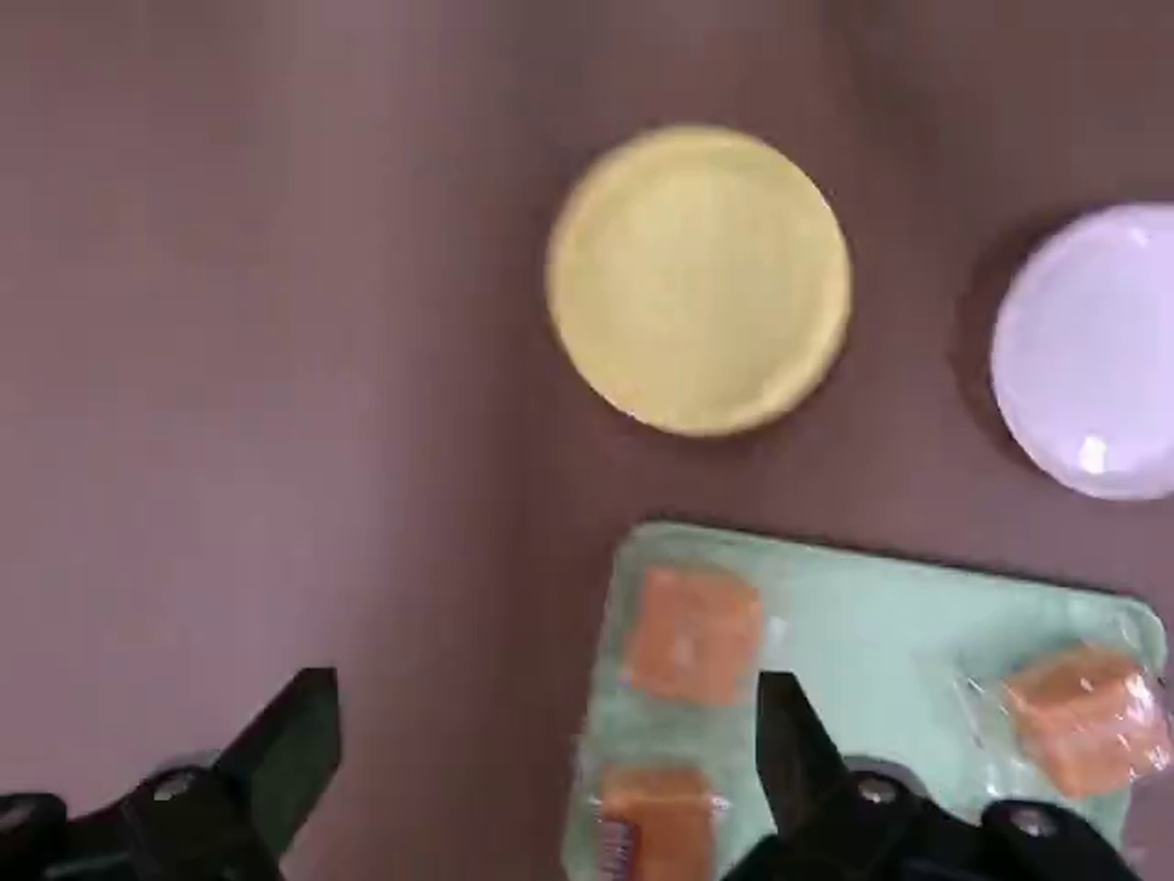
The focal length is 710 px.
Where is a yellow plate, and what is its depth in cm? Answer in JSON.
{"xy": [699, 292], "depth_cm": 45.5}
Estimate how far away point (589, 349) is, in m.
0.450
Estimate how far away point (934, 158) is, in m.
0.455
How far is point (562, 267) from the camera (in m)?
0.442
